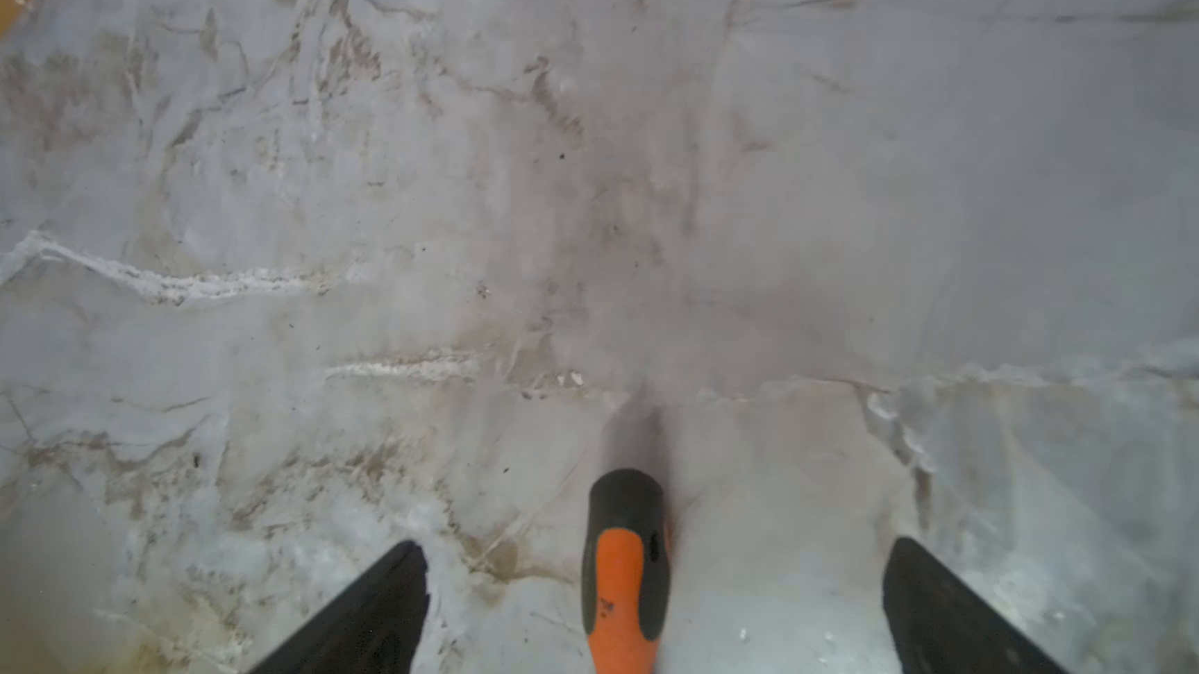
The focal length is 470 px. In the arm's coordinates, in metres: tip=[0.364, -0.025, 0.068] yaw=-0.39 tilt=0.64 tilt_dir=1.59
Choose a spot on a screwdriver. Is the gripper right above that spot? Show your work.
Screwdriver: at (627, 569)
Going straight down, the gripper lands at: (700, 488)
Gap right in the picture ≈ -0.015 m
Gap up in the picture ≈ -0.014 m
Picture right, in the arm's axes = (cos(yaw), sin(yaw)) = (cos(-0.39), sin(-0.39)) = (0.925, -0.380)
Picture up, in the arm's axes = (-sin(yaw), cos(yaw)) = (0.380, 0.925)
Move = gap right × picture right + gap up × picture up = -0.015 × (0.925, -0.380) + (-0.014) × (0.380, 0.925) = (-0.019, -0.007) m
Goal = tip + move = (0.364, -0.025) + (-0.019, -0.007) = (0.345, -0.032) m
Distance to move = √((-0.019)² + (-0.007)²) = 0.02025 m
Lined up (within 0.02 m)? 0.02025 ≥ 0.02, so no
